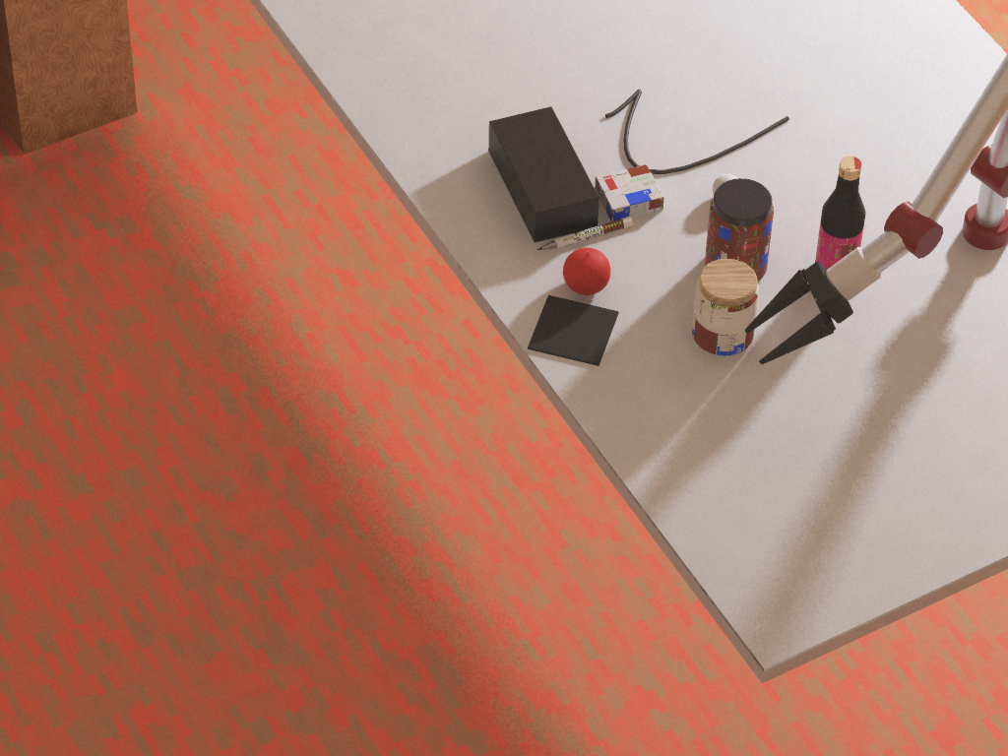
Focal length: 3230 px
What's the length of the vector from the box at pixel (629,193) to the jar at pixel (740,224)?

23 cm

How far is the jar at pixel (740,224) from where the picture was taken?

443 cm

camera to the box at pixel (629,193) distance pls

460 cm

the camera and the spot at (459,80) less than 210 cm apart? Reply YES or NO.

NO

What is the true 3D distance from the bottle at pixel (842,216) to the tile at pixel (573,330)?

40 cm

